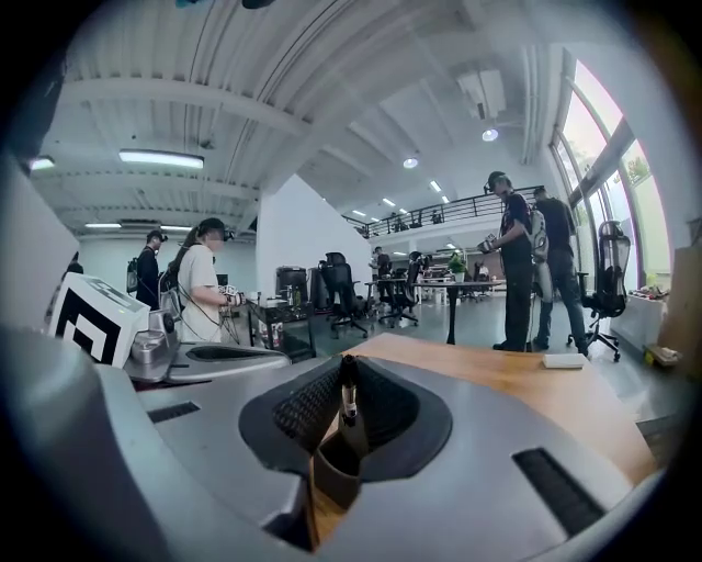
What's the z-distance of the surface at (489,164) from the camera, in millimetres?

4116 millimetres

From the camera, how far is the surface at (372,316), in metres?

3.227 metres

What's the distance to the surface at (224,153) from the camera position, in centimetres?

165.6 centimetres

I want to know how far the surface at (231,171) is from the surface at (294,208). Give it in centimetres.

146.4 centimetres

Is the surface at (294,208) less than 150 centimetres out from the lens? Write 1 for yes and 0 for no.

0

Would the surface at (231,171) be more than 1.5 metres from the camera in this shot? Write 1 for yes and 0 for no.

1

